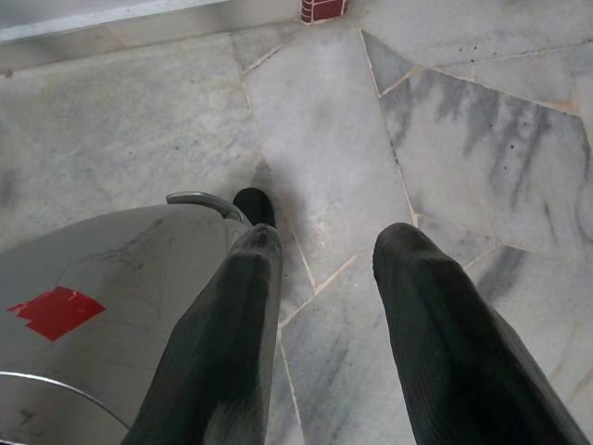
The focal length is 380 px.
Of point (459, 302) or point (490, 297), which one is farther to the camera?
point (490, 297)

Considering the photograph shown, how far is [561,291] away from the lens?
0.652 meters

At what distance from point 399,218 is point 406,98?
0.203m

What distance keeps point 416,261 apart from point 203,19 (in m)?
0.621

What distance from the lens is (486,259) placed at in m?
0.648

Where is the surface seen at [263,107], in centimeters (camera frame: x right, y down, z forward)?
(-5.3, -18.5, 63.5)

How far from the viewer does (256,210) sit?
0.602 m

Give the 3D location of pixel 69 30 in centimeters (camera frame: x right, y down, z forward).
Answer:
(-33.1, -27.3, 55.2)

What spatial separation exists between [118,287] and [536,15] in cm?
78.9

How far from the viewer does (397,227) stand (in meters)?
0.098

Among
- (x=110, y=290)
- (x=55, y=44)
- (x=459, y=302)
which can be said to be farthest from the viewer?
(x=55, y=44)

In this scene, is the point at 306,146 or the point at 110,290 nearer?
the point at 110,290

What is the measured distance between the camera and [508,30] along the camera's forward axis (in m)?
0.640

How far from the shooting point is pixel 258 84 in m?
0.635

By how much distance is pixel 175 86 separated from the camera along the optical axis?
63.5cm

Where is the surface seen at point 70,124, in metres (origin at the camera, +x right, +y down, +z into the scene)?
(-0.380, -0.156, 0.637)

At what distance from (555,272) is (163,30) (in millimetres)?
771

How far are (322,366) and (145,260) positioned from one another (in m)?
0.563

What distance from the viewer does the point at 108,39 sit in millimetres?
592

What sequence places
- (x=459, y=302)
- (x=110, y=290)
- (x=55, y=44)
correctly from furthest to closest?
1. (x=55, y=44)
2. (x=110, y=290)
3. (x=459, y=302)

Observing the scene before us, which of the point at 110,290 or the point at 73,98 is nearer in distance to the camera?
the point at 110,290

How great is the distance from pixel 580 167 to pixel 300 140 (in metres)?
0.487

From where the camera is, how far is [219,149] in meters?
0.637
